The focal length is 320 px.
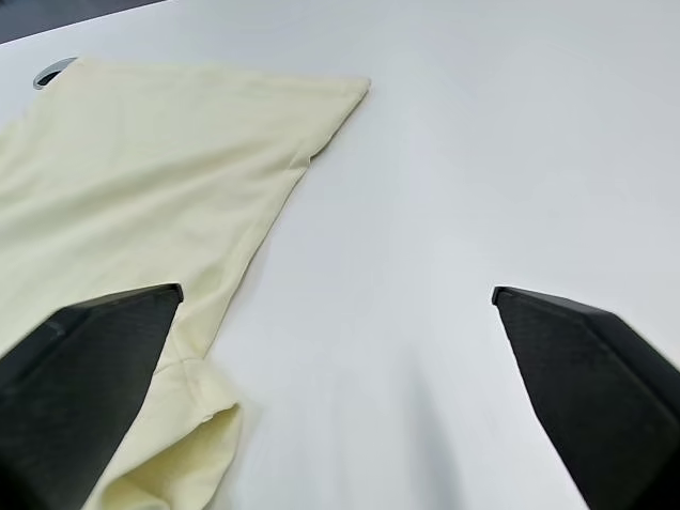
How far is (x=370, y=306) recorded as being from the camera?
0.539 feet

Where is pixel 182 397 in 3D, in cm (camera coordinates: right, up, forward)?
(-6.7, -6.1, 13.6)

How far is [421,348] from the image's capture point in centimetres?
14.8

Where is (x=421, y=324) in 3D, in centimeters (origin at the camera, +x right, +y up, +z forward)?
(4.0, -3.4, 15.5)

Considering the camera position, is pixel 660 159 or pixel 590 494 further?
pixel 660 159

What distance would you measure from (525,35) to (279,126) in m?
0.218

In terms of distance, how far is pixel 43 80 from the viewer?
37.0 centimetres

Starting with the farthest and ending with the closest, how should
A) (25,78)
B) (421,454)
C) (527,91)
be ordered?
(25,78) > (527,91) > (421,454)

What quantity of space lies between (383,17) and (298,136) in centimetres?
18.0

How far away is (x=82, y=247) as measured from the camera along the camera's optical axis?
8.39 inches

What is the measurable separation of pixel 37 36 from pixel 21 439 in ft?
2.110

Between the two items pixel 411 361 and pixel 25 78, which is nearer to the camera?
pixel 411 361

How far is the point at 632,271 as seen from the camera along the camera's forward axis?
155mm

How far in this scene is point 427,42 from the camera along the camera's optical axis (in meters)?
0.293

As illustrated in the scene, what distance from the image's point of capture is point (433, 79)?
262 millimetres

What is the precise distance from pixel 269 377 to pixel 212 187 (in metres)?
0.142

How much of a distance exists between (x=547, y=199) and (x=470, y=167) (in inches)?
1.88

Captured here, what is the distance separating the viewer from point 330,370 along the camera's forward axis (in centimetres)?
14.7

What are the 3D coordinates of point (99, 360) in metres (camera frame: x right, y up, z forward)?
(-0.049, -0.022, 0.066)

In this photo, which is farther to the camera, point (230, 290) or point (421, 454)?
point (230, 290)

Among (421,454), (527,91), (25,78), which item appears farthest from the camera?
(25,78)

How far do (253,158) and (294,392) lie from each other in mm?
168

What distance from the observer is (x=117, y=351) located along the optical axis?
7.1cm
